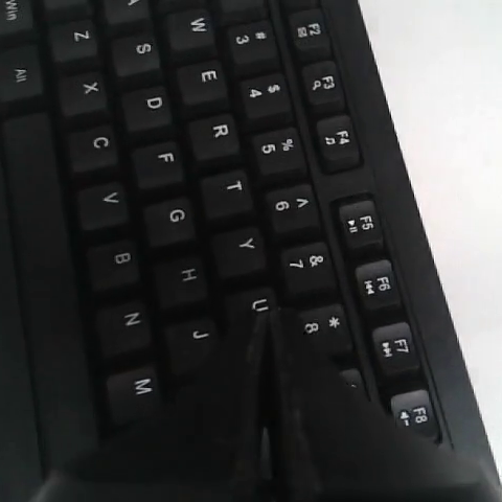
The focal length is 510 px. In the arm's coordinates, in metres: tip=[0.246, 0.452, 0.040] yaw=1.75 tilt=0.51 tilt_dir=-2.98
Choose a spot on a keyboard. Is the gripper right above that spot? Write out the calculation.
Keyboard: at (166, 158)
Spot straight below the gripper: (262, 361)
Gap right in the picture ≈ -0.031 m
Gap up in the picture ≈ 0.061 m
Picture right, in the arm's axes = (cos(yaw), sin(yaw)) = (cos(1.75), sin(1.75)) = (-0.178, 0.984)
Picture up, in the arm's axes = (-sin(yaw), cos(yaw)) = (-0.984, -0.178)
Move = gap right × picture right + gap up × picture up = -0.031 × (-0.178, 0.984) + 0.061 × (-0.984, -0.178) = (-0.055, -0.041) m
New position = tip + move = (0.246, 0.452) + (-0.055, -0.041) = (0.191, 0.411) m
Distance to move = √((-0.055)² + (-0.041)²) = 0.069 m
Lined up (within 0.02 m)? 0.069 ≥ 0.02, so no
